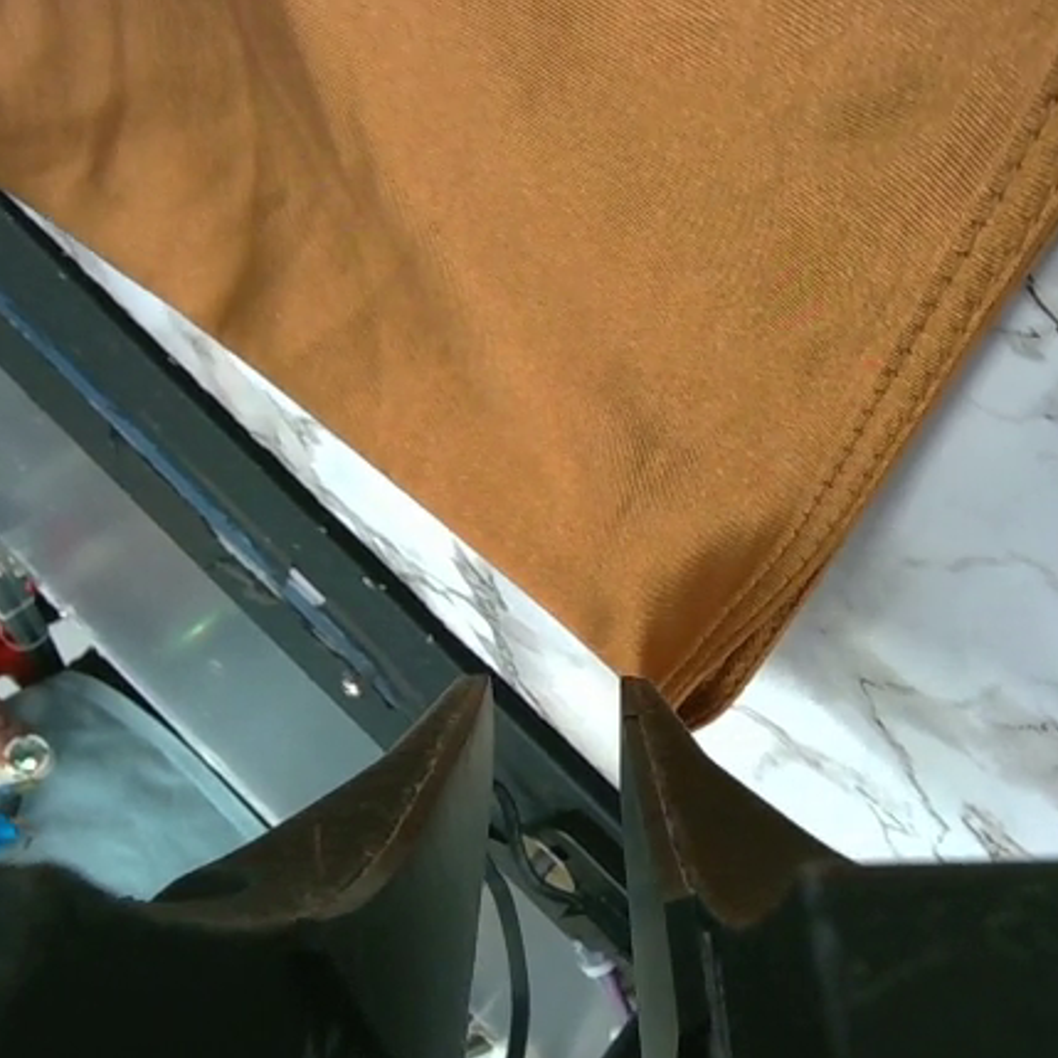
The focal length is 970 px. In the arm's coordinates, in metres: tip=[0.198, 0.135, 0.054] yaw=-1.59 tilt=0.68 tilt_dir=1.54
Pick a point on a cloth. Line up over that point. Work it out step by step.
Cloth: pixel (627, 257)
Where the gripper would land: (682, 566)
Error right in the picture ~ -0.016 m
Error up in the picture ~ 0.051 m
Picture right, in the arm's axes = (cos(yaw), sin(yaw)) = (cos(-1.59), sin(-1.59)) = (-0.019, -1.000)
Picture up, in the arm's axes = (-sin(yaw), cos(yaw)) = (1.000, -0.019)
Move = error right * picture right + error up * picture up = -0.016 * (-0.019, -1.000) + 0.051 * (1.000, -0.019) = (0.051, 0.015) m
New position = tip + move = (0.198, 0.135) + (0.051, 0.015) = (0.249, 0.150) m
Distance to move = sqrt(0.051**2 + 0.015**2) = 0.053 m
Already lined up (within 0.02 m)? 0.053 >= 0.02, so no
